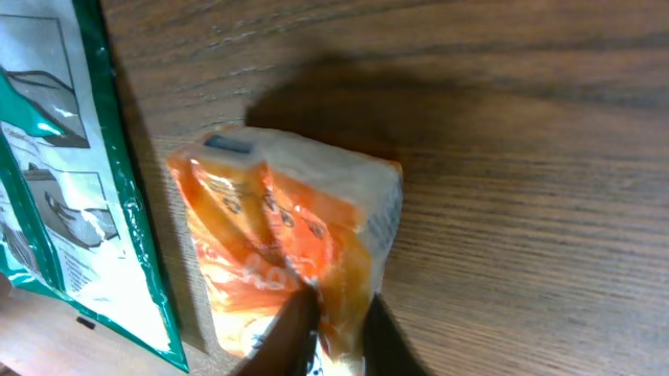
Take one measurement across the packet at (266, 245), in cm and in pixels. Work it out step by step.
Physical size ≈ 4.9 cm
Opposite edges: (190, 227), (381, 273)
Size in pixels = √((381 - 190)² + (273 - 227)²) = 196 px
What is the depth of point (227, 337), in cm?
10.3
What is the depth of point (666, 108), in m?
0.055
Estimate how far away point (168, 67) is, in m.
0.099
